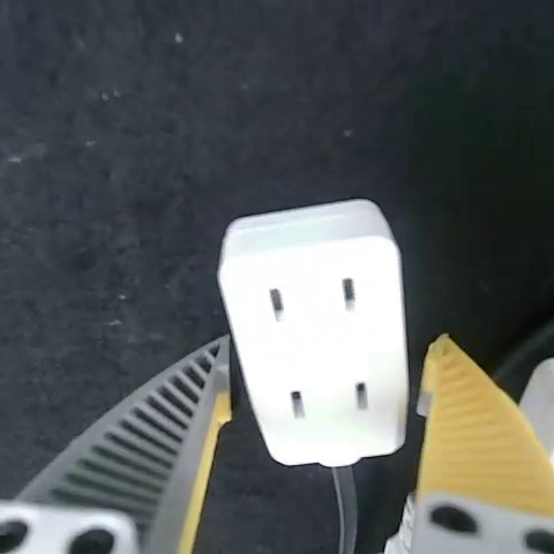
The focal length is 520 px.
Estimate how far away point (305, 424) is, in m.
0.097
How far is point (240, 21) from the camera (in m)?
0.075
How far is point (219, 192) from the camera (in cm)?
8.9
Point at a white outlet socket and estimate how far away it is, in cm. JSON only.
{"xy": [314, 328], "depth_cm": 8.4}
